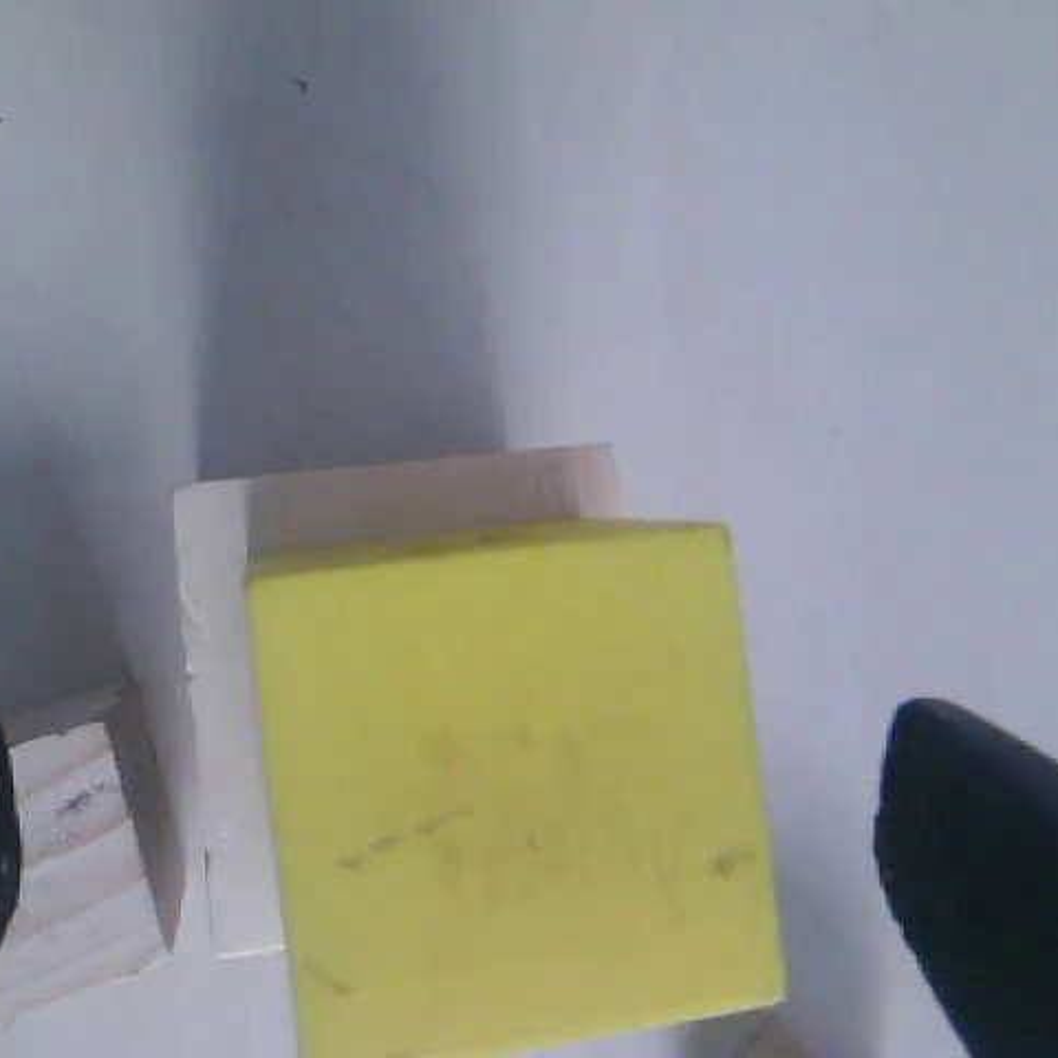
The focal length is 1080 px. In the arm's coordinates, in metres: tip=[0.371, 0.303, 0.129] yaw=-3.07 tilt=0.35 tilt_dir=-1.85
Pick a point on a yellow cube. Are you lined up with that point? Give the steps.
Yellow cube: pixel (523, 849)
Where the gripper would land: (439, 770)
Offset right in the picture: about 0.010 m
Offset up in the picture: about -0.010 m
Picture right, in the arm's axes = (cos(yaw), sin(yaw)) = (cos(-3.07), sin(-3.07)) = (-0.997, -0.072)
Picture up, in the arm's axes = (-sin(yaw), cos(yaw)) = (0.072, -0.997)
Move = offset right * picture right + offset up * picture up = 0.010 * (-0.997, -0.072) + (-0.010) * (0.072, -0.997) = (-0.011, 0.009) m
New position = tip + move = (0.371, 0.303) + (-0.011, 0.009) = (0.360, 0.312) m
Distance to move = sqrt((-0.011)^2 + 0.009^2) = 0.014 m
Lined up (within 0.02 m)? 0.014 < 0.02, so yes
